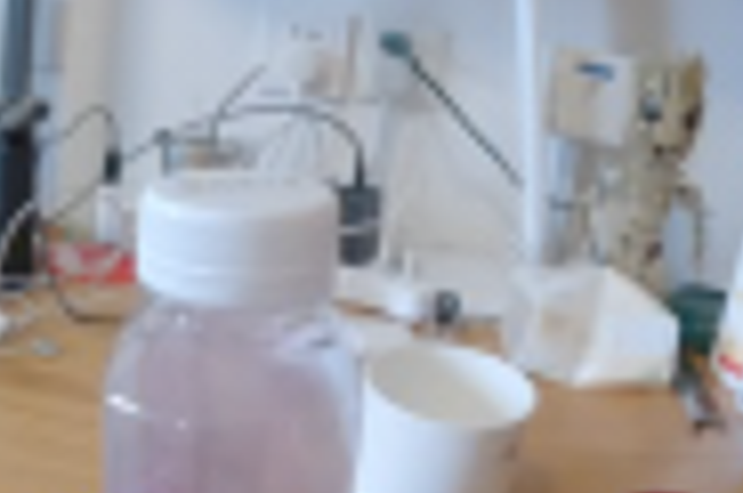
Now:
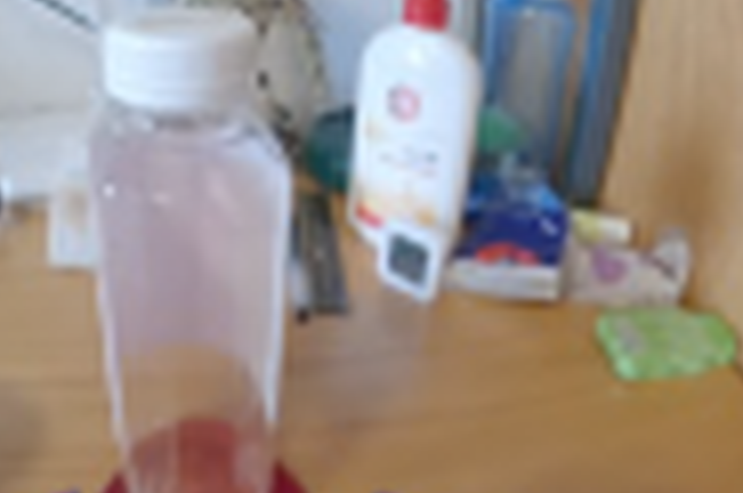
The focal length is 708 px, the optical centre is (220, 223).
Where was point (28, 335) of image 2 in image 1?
hidden
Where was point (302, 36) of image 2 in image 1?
[691, 219]
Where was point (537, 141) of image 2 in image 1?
out of view
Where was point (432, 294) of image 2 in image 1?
out of view
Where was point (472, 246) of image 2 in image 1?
out of view
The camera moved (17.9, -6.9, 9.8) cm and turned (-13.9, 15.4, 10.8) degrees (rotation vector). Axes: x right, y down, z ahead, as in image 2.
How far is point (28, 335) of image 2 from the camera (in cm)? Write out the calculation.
In image 1: hidden, so can't triangulate
Depth ≈ 36.8 cm
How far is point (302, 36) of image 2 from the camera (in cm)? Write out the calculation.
In image 1: (691, 219)
Lens distortion: too large to triangulate
Depth ≈ 46.0 cm
